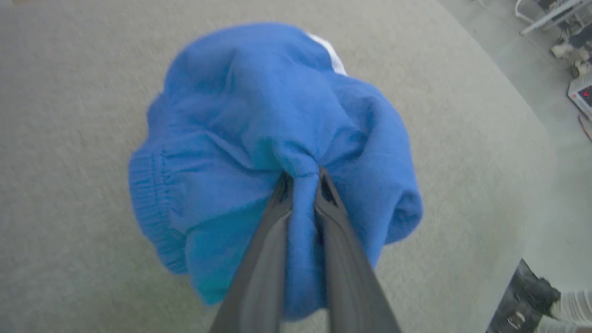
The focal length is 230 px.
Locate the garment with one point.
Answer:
(259, 120)

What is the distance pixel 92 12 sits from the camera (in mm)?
200

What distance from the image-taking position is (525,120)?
1.228 ft

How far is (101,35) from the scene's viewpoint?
18.9 cm

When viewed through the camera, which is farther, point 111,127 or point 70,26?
point 70,26

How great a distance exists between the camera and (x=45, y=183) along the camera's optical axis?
129 mm

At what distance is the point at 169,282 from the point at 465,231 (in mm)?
275

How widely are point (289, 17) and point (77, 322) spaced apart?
33.9cm

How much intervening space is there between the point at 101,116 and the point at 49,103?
3.6cm

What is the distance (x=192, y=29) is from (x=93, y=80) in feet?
0.341

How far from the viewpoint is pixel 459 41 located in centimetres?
41.1

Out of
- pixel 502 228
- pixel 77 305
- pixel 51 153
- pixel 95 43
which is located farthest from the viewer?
pixel 502 228

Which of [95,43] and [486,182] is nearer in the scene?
[95,43]

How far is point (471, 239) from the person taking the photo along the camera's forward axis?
0.232 meters

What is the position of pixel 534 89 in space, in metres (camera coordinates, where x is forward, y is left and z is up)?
(1.613, -1.819, 0.512)

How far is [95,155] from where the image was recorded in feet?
0.474

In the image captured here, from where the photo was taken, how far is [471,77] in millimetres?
374

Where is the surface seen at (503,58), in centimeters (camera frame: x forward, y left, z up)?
(168.3, -162.8, 77.0)
